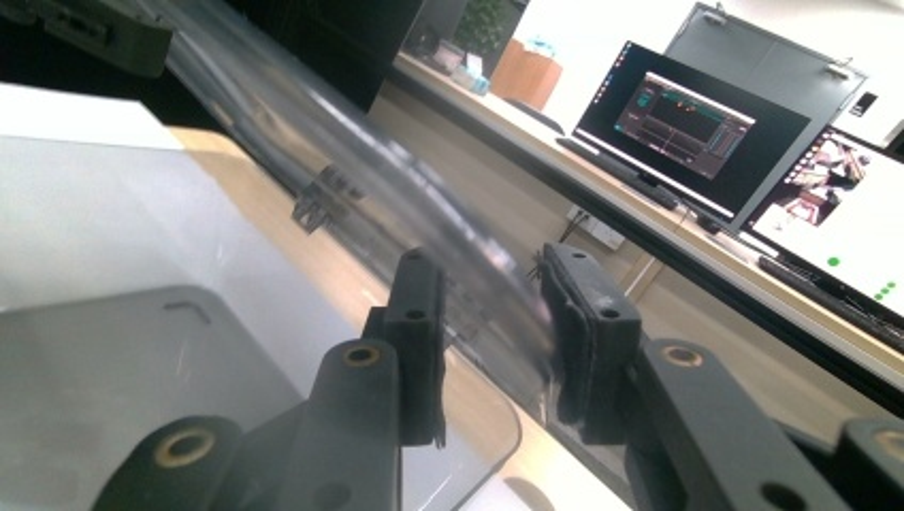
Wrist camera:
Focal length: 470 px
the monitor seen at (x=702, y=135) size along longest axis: 59 cm.
